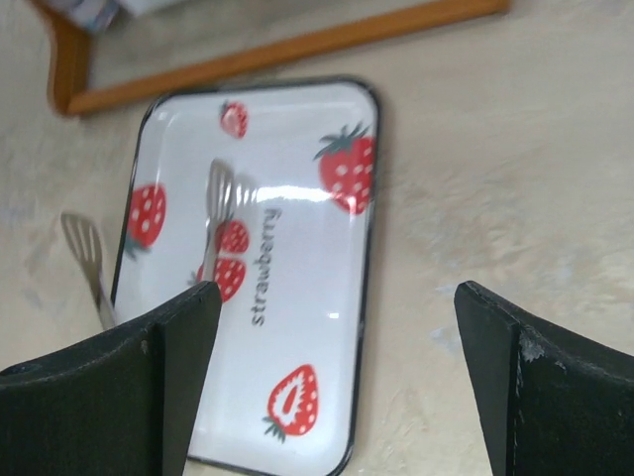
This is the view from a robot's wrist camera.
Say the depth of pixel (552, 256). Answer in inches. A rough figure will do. around 12 inches
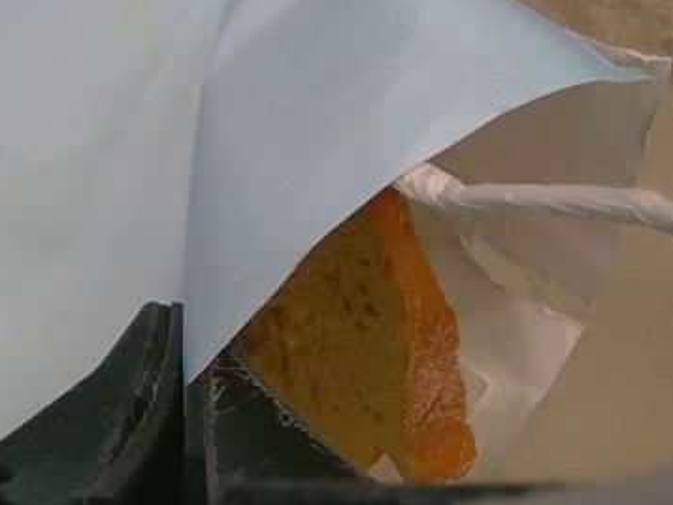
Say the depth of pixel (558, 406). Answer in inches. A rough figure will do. around 14 inches
